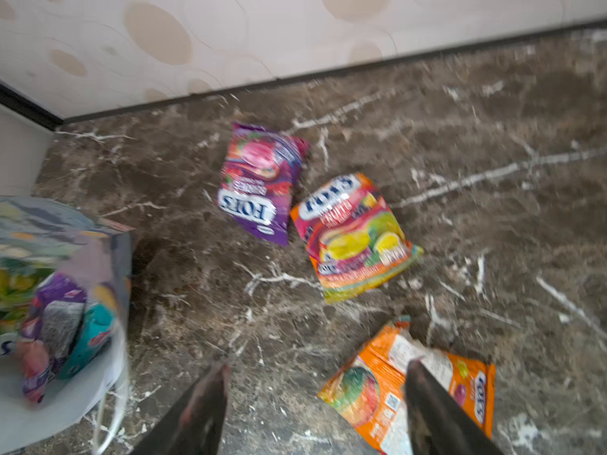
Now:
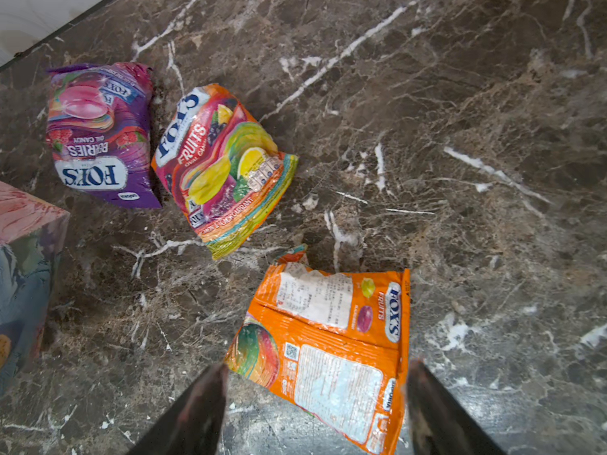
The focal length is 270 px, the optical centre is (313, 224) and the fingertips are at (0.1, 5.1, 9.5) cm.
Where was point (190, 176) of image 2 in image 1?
[330, 235]
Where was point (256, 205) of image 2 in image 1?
[378, 274]
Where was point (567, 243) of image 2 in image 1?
out of view
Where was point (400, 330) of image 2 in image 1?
[485, 414]
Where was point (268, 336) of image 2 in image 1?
[373, 382]
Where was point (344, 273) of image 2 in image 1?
[440, 350]
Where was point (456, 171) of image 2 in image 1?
[544, 299]
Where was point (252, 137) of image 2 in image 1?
[391, 225]
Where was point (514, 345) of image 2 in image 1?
out of view
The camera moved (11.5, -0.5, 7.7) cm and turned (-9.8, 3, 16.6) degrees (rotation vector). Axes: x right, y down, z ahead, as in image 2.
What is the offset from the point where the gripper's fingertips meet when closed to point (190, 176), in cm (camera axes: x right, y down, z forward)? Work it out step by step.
Same point in image 1: (330, 235)
Lens distortion: small
With the camera's turn undone = (330, 235) rotated by (9.8, -3, -16.6) degrees = (312, 186)
Disparity in x = 312 - 190 = 122 px
Pixels from centre = 312 - 313 = -1 px
Depth = (focal length × move right - pixels from centre × move ahead) / disparity = (270 × 11.5 - (-1) × 7.7) / 122 = (3105 - (-7.7)) / 122 = 3112.7 / 122 = 25.5 cm
Right of the camera ≈ -11.7 cm
Down from the camera ≈ -4.2 cm
From the fingertips = (right, down, depth) - fingertips = (-11.7, -4.2, 25.5) - (0.1, 5.1, 9.5) = (-11.8, -9.3, 16.0) cm
Between the fingers? no
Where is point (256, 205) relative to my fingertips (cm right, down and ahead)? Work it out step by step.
Same point in image 1: (378, 274)
Lens distortion: small
With the camera's turn undone = (378, 274) rotated by (9.8, -3, -16.6) degrees = (367, 210)
Disparity in x = 367 - 256 = 111 px
Pixels from centre = 367 - 313 = 54 px
Depth = (focal length × move right - pixels from centre × move ahead) / disparity = (270 × 11.5 - 54 × 7.7) / 111 = (3105 - 415.8) / 111 = 2689.2 / 111 = 24.2 cm
Right of the camera = (x - centre x) × depth / focal length = (256 - 313) × 24.2 / 270 = -5.1 cm
Down from the camera = (y - centre y) × depth / focal length = (205 - 224) × 24.2 / 270 = -1.7 cm
From the fingertips = (right, down, depth) - fingertips = (-5.1, -1.7, 24.2) - (0.1, 5.1, 9.5) = (-5.2, -6.8, 14.7) cm
Between the fingers? no
